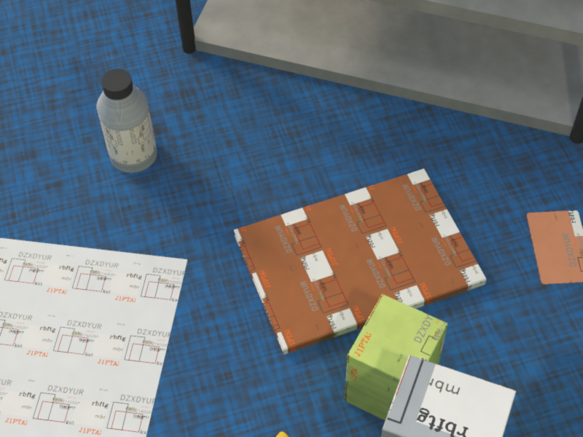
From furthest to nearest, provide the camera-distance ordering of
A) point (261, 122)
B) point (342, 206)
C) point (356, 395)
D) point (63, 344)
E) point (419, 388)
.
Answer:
point (261, 122) > point (342, 206) > point (63, 344) > point (356, 395) > point (419, 388)

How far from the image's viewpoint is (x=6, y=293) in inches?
41.04

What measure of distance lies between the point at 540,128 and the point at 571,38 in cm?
14.2

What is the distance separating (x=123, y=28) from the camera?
1245 millimetres

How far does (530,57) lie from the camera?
118.6 cm

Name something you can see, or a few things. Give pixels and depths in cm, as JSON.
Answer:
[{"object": "card", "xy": [557, 245], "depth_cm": 106.3}, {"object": "book", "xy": [355, 258], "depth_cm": 104.7}]

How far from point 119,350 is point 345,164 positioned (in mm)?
316

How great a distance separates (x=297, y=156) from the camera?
3.717ft

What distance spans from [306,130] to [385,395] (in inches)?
13.90

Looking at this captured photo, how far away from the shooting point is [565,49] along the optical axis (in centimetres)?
119.1

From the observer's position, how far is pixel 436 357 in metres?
0.931

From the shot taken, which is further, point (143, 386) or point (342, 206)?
point (342, 206)

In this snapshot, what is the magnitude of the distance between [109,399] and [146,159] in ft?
0.892

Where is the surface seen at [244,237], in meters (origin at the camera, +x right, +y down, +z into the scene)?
(-0.048, 0.020, 1.063)

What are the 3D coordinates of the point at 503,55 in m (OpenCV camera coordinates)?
(0.241, -0.185, 1.188)

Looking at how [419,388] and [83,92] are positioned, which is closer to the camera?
[419,388]

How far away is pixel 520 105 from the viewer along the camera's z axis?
3.762ft

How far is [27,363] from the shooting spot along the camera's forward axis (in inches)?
39.32
